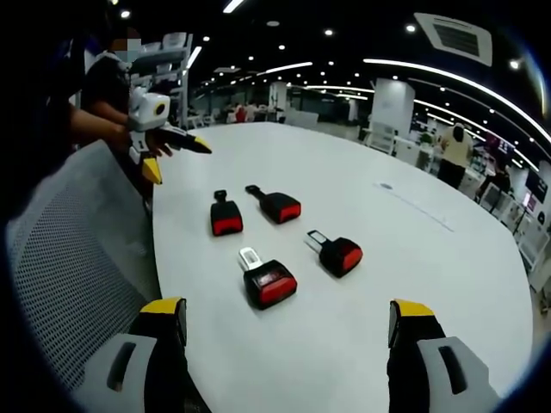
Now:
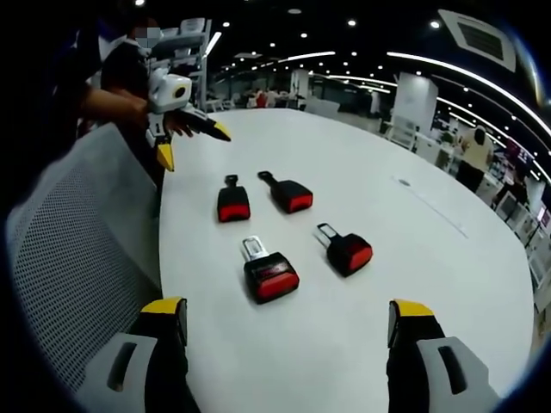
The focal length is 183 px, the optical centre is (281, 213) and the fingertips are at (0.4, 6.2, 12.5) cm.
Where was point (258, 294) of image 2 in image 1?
[259, 300]
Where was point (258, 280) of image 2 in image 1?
[259, 287]
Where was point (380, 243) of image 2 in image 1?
[368, 245]
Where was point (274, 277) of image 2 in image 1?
[273, 283]
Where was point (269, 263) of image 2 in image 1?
[268, 270]
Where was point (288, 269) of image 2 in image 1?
[286, 274]
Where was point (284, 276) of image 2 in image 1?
[283, 281]
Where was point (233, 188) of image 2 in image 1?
[223, 202]
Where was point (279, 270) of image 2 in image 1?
[277, 276]
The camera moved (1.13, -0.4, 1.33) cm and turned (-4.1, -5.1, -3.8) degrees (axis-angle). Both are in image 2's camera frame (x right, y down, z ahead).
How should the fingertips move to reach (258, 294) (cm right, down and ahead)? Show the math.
Match in image 1: (259, 300)
Lens distortion: too large to triangulate
Depth by eye ≈ 17.5 cm
Right of the camera ≈ -2.4 cm
Down from the camera ≈ 8.4 cm
From the fingertips = (right, down, depth) − fingertips = (-2.4, 8.4, 17.5) − (0.4, 6.2, 12.5) = (-2.8, 2.2, 5.0) cm
Would the fingertips close on that exact spot? no
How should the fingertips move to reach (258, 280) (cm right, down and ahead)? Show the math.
Match in image 1: (259, 287)
Lens distortion: small
Without the rotation = (259, 287) rotated by (4.1, 5.1, 3.8) degrees = (271, 271)
Disparity in x = 271 − 258 = 13 px
Pixels from centre = 271 − 281 = -10 px
Depth = (focal length × move right − pixels from centre × move ahead) / disparity = (183 × 1.13 − (-10) × 1.33) / 13 = (206.79 − (-13.3)) / 13 = 220.09 / 13 = 16.9 cm
Right of the camera ≈ -2.3 cm
Down from the camera ≈ 6.6 cm
From the fingertips = (right, down, depth) − fingertips = (-2.3, 6.6, 16.9) − (0.4, 6.2, 12.5) = (-2.7, 0.4, 4.4) cm
Would the fingertips close on that exact spot? no
